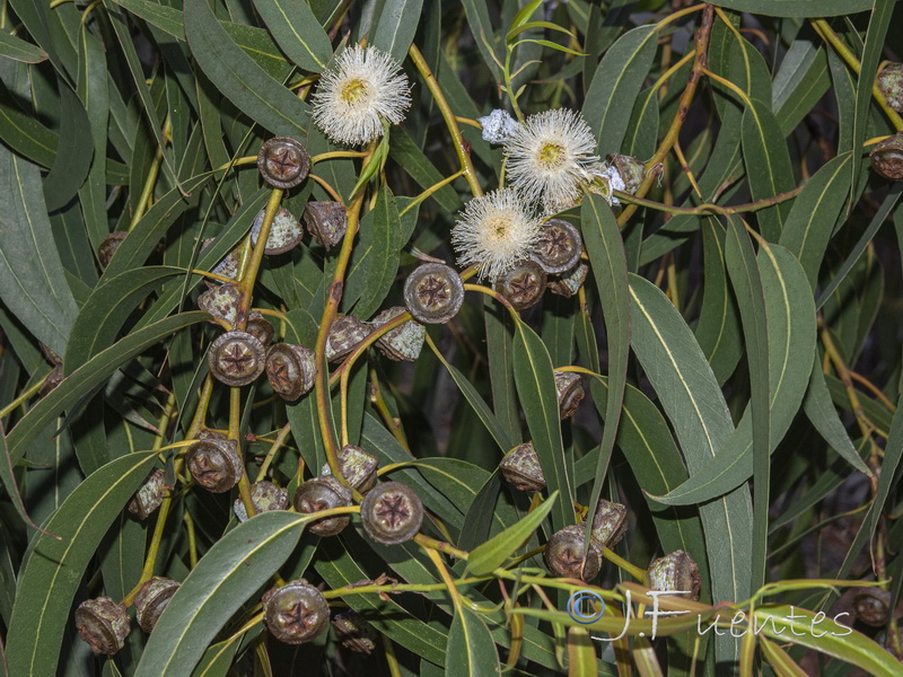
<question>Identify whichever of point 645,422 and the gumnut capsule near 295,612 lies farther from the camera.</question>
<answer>point 645,422</answer>
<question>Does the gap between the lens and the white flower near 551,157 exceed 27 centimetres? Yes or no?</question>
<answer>yes</answer>
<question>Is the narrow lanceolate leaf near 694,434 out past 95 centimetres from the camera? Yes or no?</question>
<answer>no</answer>
